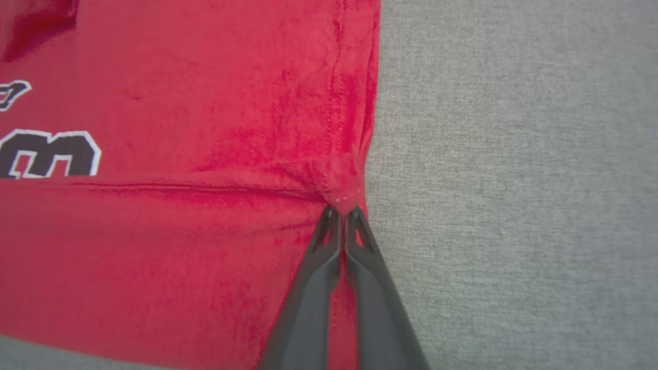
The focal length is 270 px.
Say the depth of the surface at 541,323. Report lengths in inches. 4.2 inches
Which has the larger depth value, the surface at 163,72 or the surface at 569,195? The surface at 163,72
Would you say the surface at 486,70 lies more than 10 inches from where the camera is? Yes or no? No
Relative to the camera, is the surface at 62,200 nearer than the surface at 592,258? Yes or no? No
